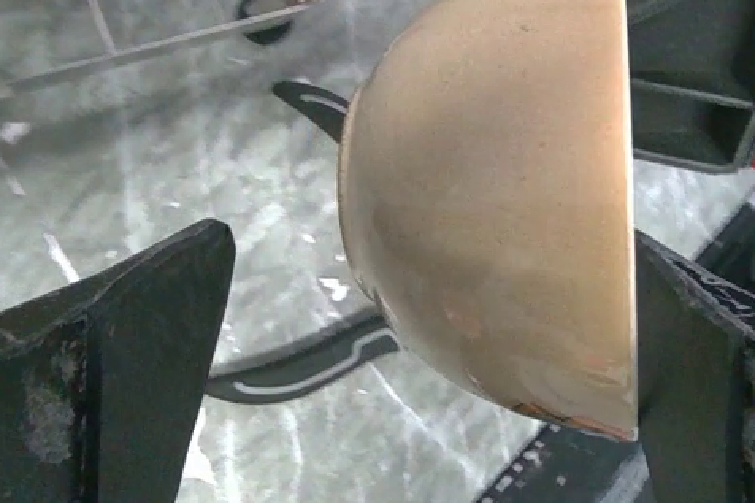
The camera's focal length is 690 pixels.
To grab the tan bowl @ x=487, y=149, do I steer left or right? right
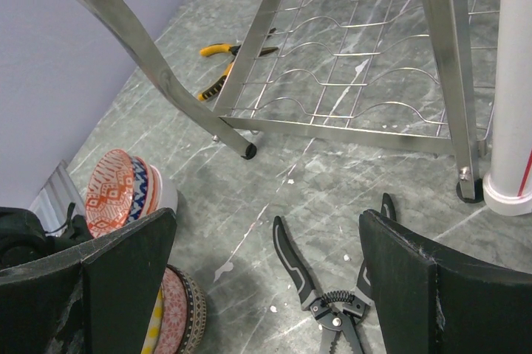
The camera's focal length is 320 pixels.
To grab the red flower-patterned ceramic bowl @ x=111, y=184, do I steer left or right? left
